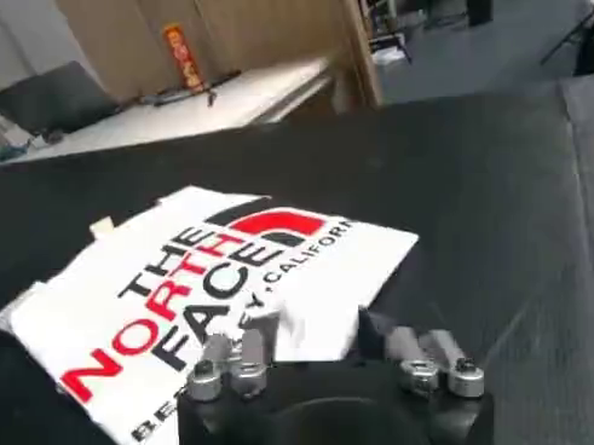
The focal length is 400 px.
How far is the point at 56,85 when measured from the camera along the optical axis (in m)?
1.376

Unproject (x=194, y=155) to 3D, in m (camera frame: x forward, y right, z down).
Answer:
(0.654, -0.169, -0.110)

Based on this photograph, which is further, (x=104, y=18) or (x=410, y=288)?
(x=104, y=18)

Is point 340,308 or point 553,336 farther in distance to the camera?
point 340,308

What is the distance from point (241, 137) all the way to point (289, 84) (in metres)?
0.364

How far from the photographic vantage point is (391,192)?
347mm

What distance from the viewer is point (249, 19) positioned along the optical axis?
55.44 inches

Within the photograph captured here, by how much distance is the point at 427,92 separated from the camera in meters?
3.199

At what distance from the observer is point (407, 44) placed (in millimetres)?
4964

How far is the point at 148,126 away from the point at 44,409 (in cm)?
93.7

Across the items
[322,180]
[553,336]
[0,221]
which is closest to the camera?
[553,336]

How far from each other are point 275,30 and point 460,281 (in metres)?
1.381

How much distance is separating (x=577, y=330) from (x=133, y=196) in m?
0.541

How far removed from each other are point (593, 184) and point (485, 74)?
3353 mm

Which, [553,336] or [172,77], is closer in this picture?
[553,336]

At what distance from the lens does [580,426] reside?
0.147 m

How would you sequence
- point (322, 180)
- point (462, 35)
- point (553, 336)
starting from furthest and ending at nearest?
point (462, 35)
point (322, 180)
point (553, 336)

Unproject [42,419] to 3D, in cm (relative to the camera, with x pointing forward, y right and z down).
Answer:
(24.9, -16.2, 12.5)

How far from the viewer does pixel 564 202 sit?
25.9 centimetres

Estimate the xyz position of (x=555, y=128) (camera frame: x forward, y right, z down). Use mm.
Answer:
(343, 229, -83)

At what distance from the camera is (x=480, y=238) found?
0.258 metres

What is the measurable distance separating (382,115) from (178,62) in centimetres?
111.9

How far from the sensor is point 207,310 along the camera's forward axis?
0.254 m
